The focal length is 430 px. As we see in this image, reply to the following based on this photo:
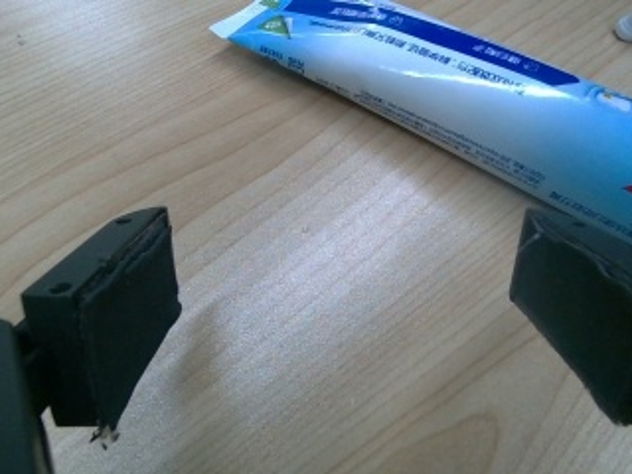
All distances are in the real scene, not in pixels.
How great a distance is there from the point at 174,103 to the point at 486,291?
0.13 meters

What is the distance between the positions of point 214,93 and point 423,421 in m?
0.13

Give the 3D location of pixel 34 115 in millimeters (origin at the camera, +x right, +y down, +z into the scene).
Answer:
(-101, -44, 152)

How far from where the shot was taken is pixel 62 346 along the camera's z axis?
65mm

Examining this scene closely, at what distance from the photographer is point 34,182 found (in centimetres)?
14.0

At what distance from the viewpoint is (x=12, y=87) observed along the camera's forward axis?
0.16m

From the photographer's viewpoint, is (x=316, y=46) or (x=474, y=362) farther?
(x=316, y=46)

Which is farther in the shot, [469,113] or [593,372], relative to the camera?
[469,113]

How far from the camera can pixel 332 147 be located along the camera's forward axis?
154mm

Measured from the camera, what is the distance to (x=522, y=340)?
0.414 ft

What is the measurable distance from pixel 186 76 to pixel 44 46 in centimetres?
5.9

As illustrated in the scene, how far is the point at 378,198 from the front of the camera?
0.14m

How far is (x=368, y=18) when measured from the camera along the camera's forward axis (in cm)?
14.9

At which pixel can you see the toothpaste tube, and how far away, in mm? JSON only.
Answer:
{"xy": [510, 109], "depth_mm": 127}

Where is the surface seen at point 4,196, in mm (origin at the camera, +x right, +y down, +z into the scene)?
(-100, -13, 137)

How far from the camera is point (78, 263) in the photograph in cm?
7.2

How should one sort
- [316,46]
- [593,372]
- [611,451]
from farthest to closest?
[316,46]
[611,451]
[593,372]

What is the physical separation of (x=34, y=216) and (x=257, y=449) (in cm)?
9.9
